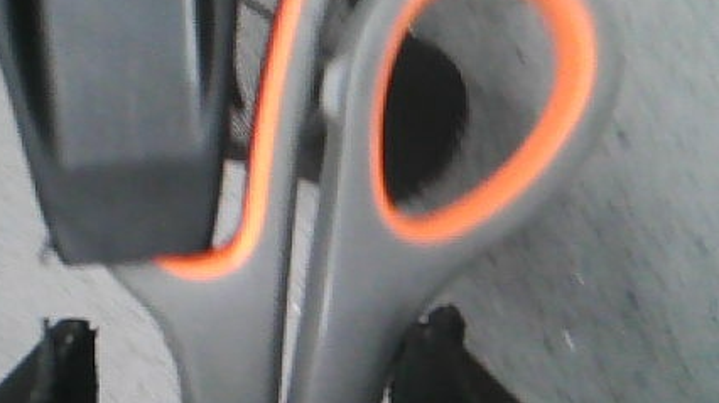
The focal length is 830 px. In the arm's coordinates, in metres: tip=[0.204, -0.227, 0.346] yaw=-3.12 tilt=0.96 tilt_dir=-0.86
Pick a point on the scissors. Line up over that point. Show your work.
Scissors: at (382, 245)
Spot straight below the gripper: (244, 379)
Gap right in the picture ≈ 0.023 m
Gap up in the picture ≈ 0.016 m
Picture right, in the arm's axes = (cos(yaw), sin(yaw)) = (cos(-3.12), sin(-3.12)) = (-1.000, -0.022)
Picture up, in the arm's axes = (-sin(yaw), cos(yaw)) = (0.022, -1.000)
Move = gap right × picture right + gap up × picture up = 0.023 × (-1.000, -0.022) + 0.016 × (0.022, -1.000) = (-0.023, -0.017) m
Goal = tip + move = (0.204, -0.227) + (-0.023, -0.017) = (0.181, -0.244) m
Length of the move = √((-0.023)² + (-0.017)²) = 0.029 m
Lined up before the move (within 0.02 m)? 0.029 ≥ 0.02, so no
